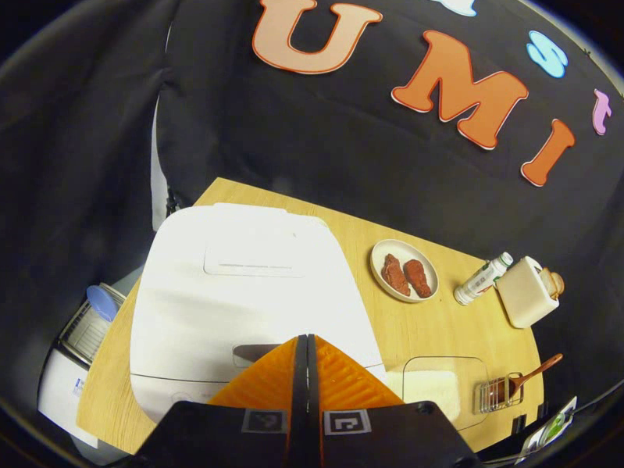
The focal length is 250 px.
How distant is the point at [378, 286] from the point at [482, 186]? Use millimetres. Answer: 521mm
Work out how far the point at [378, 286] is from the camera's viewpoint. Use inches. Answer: 22.1in
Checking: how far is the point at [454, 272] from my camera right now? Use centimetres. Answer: 68.7cm
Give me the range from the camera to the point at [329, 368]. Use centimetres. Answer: 10.9cm
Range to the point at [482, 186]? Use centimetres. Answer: 66.5cm
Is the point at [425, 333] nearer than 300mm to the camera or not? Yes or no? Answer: no
